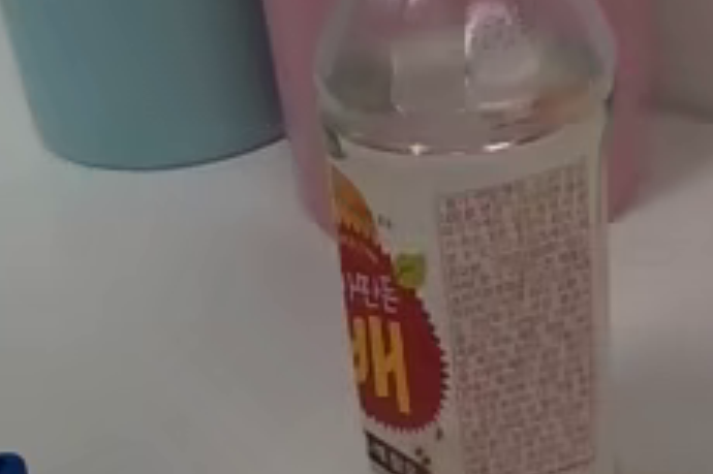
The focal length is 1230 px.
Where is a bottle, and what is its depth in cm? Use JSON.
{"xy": [466, 94], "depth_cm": 25.2}
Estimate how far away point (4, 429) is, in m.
0.39
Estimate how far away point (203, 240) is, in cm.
48.7
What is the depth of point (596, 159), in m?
0.27
